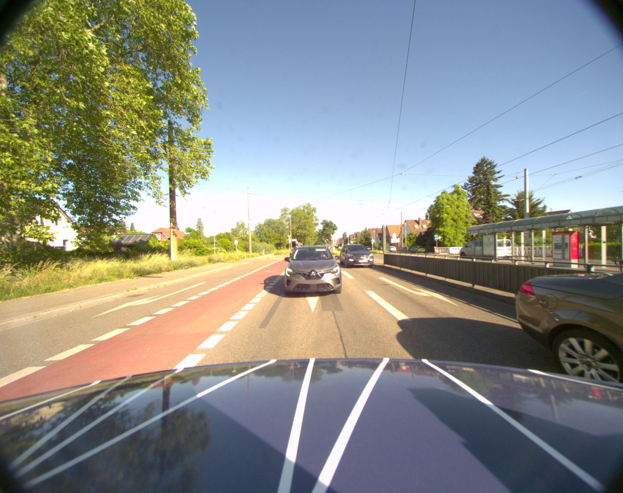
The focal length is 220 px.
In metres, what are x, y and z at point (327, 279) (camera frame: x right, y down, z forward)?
(0.43, 0.91, 6.42)

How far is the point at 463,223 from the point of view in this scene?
4063cm

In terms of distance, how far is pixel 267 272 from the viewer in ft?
48.2

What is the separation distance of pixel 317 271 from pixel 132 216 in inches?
504

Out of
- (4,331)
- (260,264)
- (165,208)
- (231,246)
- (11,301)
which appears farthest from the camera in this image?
(231,246)

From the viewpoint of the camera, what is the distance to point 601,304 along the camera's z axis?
2057mm

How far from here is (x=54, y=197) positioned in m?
7.85

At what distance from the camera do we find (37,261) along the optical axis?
9306 millimetres

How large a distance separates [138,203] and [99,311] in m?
7.37

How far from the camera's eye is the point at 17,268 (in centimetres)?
921

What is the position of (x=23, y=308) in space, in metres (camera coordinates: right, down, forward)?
(-8.27, 1.69, 6.25)

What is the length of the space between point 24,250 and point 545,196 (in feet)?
227

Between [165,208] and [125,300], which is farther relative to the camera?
[165,208]

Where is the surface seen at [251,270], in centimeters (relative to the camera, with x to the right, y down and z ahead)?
(-440, 158, 1569)

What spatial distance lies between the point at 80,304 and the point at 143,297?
158 centimetres

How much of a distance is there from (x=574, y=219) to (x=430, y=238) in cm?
3642

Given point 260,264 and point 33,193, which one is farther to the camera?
point 260,264

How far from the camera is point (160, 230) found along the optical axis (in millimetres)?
64448

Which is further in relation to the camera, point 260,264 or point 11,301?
point 260,264

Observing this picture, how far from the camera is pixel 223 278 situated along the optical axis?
1232 cm

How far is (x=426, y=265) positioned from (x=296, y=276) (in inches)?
252

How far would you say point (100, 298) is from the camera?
7.50m

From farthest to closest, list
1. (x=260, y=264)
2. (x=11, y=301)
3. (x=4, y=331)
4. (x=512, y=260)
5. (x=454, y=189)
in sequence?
(x=454, y=189)
(x=260, y=264)
(x=512, y=260)
(x=11, y=301)
(x=4, y=331)
